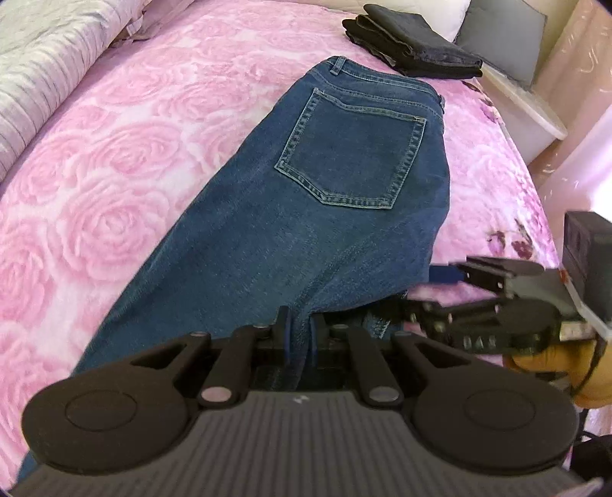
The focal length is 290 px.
Between the spot at pixel (85, 186) and the spot at pixel (356, 398), which is at greater depth?
Answer:
The spot at pixel (85, 186).
How far from the camera would you say the jeans located at (306, 214) is, in inches?
Answer:
Approximately 10.6 in.
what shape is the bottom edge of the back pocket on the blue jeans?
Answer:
a shallow point
Let me check the distance from the jeans located at (306, 214) to the pink bed located at (115, 153). I need it in inches.
Answer:
Approximately 9.6 in.
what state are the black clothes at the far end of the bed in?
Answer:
folded and stacked
Please tell me whether the spot at pixel (153, 88) or the pink bed located at (115, 153) is farther from the camera.
Answer:
The spot at pixel (153, 88).
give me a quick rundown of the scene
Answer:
A pair of blue jeans is lying on a bed with a pink rose-print sheet, and the gripper in front is at the denim. Another black robotic gripper reaches in from the right. Dark clothes, pillows and a pale pink curtain are toward the back.
